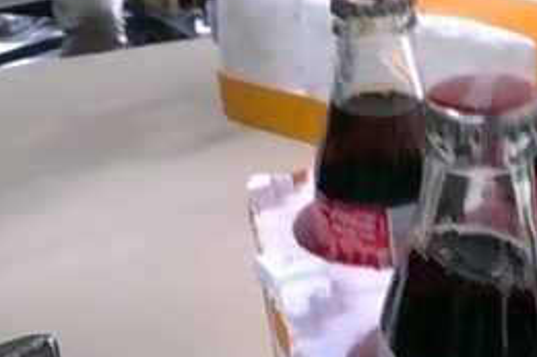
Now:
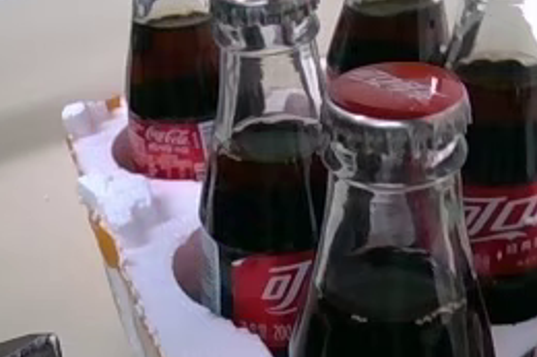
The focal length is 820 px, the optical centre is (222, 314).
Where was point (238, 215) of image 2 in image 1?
[422, 329]
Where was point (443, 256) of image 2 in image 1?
out of view
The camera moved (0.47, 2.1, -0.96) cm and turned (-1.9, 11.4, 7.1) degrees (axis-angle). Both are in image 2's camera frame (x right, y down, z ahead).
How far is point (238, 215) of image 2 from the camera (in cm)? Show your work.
Same point in image 1: (422, 329)
Lens distortion: small
Corrected for the turn = (422, 329) rotated by (1.9, -11.4, -7.1) degrees = (254, 288)
Disparity in y = 288 − 215 = 73 px
Pixels from centre = 288 − 314 = -26 px
Depth = (focal length × move down − pixels from centre × move ahead) ÷ disparity = (820 × 2.1 − (-26) × (-0.96)) ÷ 73 = (1722 − 24.96) ÷ 73 = 1697.04 ÷ 73 = 23.2 cm
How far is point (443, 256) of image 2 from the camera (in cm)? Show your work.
Same point in image 1: out of view, so can't triangulate
Estimated depth ≈ 15.8 cm
